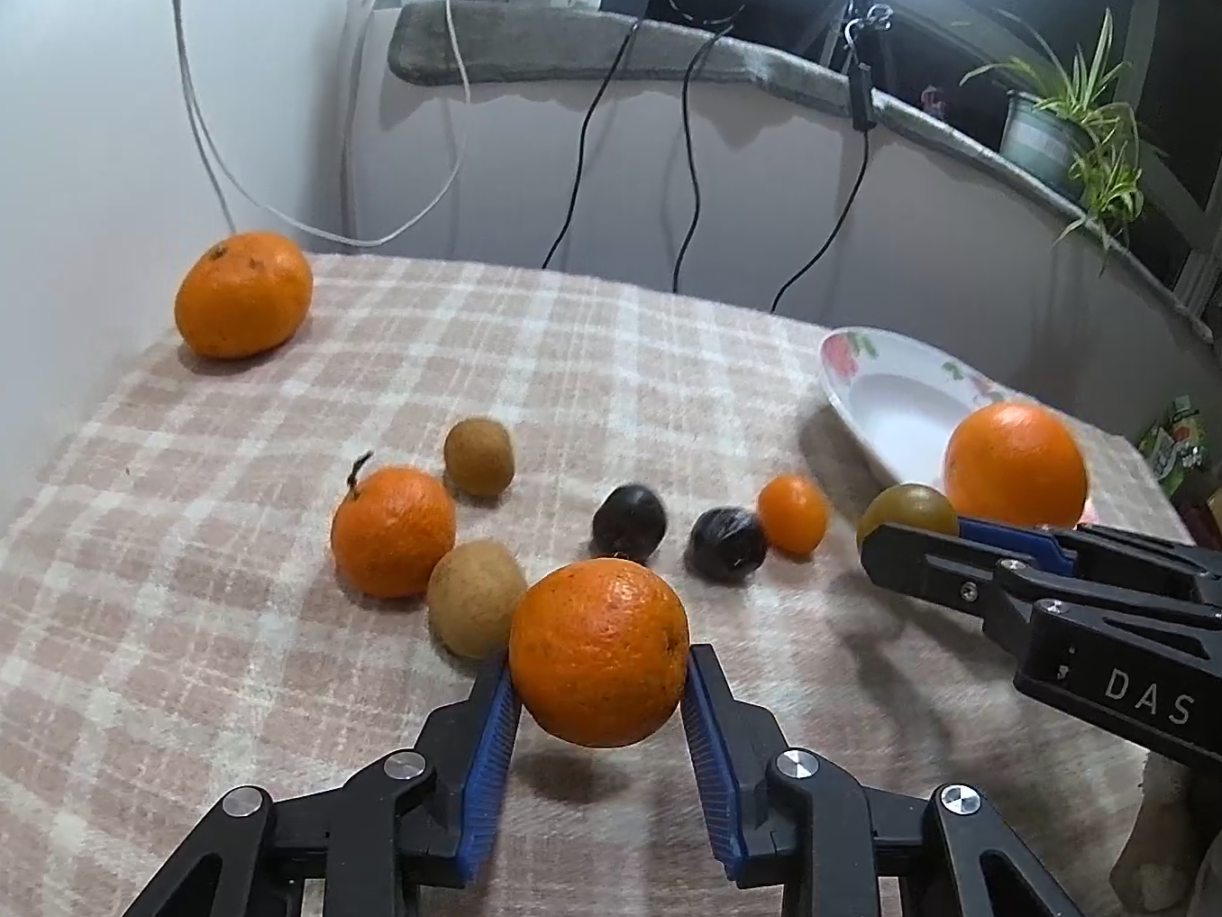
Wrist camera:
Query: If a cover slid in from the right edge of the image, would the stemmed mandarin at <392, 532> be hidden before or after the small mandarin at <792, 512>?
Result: after
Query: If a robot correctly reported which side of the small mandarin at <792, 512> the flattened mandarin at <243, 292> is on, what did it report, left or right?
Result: left
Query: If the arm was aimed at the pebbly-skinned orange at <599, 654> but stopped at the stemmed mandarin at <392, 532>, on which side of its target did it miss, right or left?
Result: left
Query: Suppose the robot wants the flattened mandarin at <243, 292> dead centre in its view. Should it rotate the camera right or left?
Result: left
